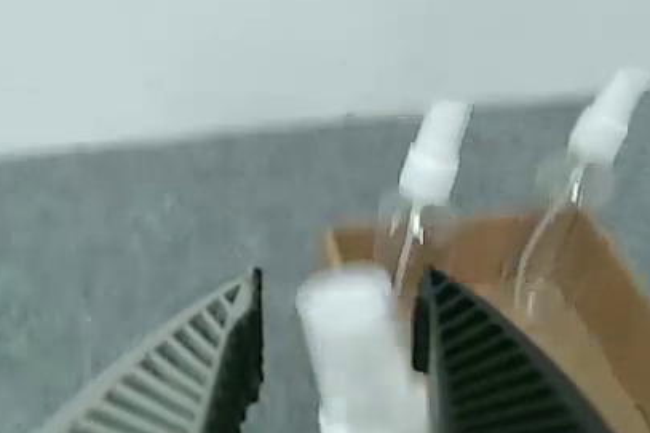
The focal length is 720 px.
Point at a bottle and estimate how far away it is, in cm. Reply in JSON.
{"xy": [575, 176], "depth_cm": 36.9}
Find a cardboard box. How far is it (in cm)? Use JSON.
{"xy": [614, 342], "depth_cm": 37.1}
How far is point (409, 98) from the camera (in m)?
0.55
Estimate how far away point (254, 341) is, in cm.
12.1
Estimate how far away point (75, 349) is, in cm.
36.6
